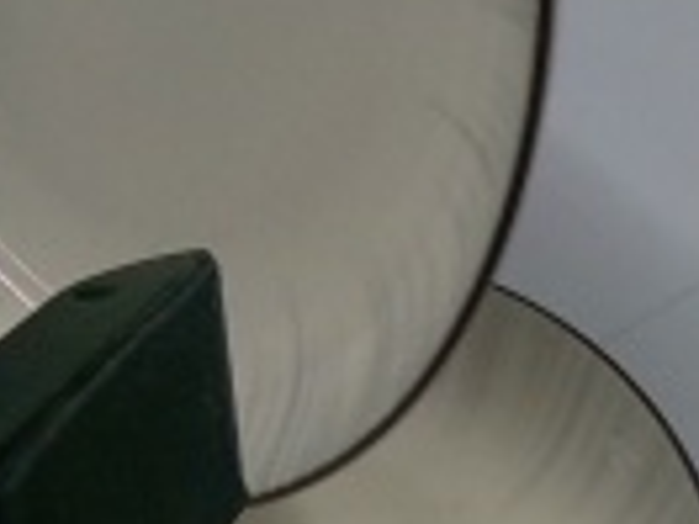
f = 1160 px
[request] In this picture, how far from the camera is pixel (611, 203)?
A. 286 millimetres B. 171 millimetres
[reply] A
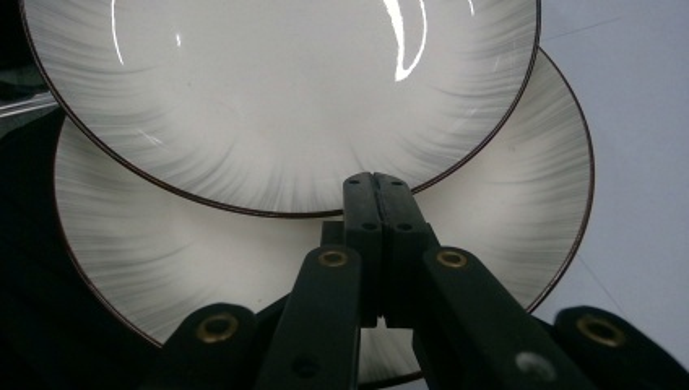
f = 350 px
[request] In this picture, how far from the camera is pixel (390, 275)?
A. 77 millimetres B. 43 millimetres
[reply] A
